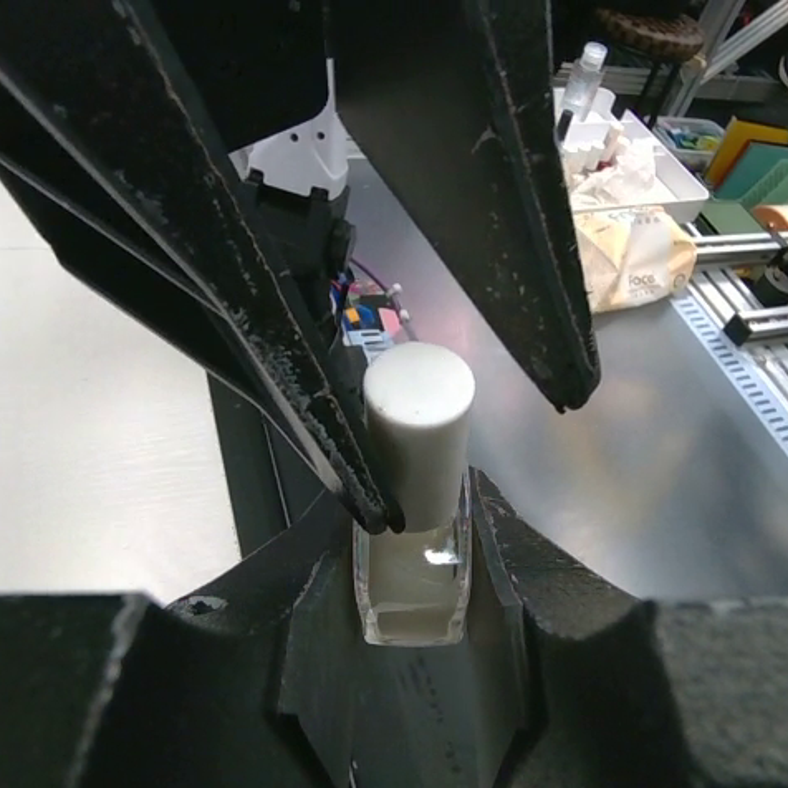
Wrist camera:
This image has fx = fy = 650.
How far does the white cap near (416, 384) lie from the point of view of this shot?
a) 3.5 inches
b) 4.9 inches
a
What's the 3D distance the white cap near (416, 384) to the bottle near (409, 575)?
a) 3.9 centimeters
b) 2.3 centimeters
a
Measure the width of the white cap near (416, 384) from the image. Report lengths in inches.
0.5 inches
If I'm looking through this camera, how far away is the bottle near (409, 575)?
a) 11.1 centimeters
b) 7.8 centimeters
a
